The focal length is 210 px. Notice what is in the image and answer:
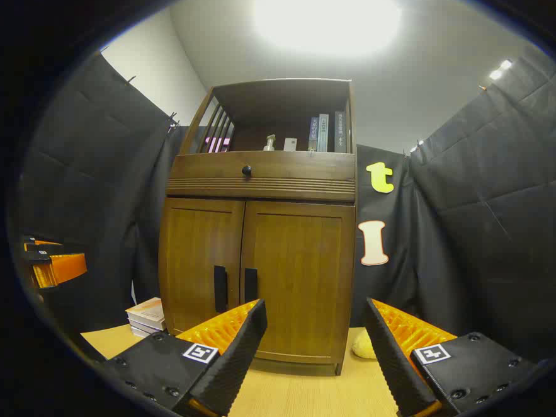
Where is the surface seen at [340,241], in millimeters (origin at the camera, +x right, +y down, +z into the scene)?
(141, 86, 440)

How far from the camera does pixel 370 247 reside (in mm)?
1128

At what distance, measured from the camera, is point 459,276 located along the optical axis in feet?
1.767

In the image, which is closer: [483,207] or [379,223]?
[483,207]

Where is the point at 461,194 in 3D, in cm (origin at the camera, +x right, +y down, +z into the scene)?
(72.2, -7.8, 56.3)

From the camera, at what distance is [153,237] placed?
3.689ft

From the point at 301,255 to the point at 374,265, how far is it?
35.11 inches

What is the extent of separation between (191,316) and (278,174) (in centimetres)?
53.2

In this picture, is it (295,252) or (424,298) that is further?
(424,298)

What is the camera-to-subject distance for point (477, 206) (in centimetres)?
45.9

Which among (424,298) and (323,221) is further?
(424,298)

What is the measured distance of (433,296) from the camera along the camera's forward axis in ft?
2.207

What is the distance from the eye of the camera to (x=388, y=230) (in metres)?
1.160

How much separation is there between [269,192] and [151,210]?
1.070 metres

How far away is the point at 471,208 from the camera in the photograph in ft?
1.628

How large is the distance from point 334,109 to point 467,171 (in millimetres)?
630

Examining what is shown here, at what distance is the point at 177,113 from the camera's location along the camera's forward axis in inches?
58.83

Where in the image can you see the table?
(303, 401)
